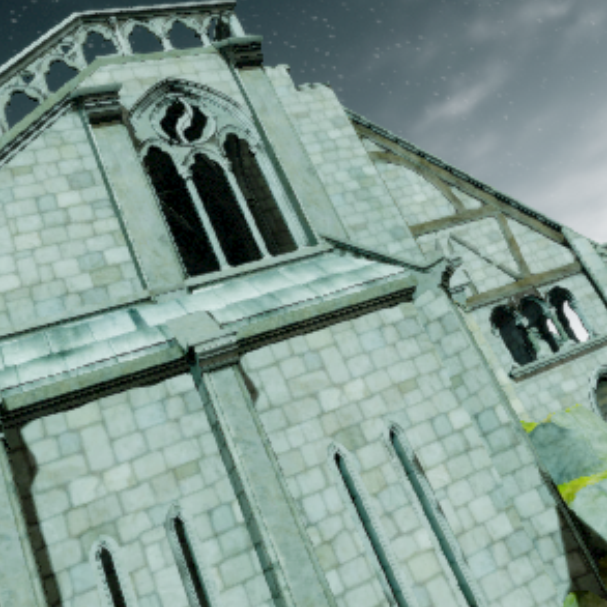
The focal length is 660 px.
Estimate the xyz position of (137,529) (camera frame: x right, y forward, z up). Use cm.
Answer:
(-213, 872, -290)

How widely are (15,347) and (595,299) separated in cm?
1471

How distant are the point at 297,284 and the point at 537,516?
5.15m

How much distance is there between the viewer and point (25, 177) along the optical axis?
1168 centimetres

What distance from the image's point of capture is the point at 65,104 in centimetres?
1247

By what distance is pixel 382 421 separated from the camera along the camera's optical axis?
10230 millimetres

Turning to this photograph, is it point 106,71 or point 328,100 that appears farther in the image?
point 328,100

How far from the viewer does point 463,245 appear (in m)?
17.7

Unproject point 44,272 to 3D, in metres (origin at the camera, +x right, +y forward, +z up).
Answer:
(-4.27, 11.01, 0.54)

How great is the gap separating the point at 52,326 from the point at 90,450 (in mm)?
2269

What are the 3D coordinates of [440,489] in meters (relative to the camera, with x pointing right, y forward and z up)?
(2.05, 9.98, -2.76)

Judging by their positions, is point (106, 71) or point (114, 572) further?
point (106, 71)

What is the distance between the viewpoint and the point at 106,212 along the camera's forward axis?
464 inches

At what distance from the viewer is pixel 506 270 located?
17.6 m

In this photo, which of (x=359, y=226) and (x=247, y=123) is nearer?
(x=247, y=123)

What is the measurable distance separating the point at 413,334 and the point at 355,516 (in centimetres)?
315

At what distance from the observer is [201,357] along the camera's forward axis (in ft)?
29.9

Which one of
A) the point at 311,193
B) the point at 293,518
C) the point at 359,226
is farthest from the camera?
the point at 359,226

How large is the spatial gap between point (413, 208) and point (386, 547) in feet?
34.4

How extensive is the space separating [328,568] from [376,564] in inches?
26.9

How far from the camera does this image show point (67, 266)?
11.2 m

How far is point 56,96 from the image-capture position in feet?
40.6

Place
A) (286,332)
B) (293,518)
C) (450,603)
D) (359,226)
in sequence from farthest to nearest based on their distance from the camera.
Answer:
1. (359,226)
2. (286,332)
3. (450,603)
4. (293,518)
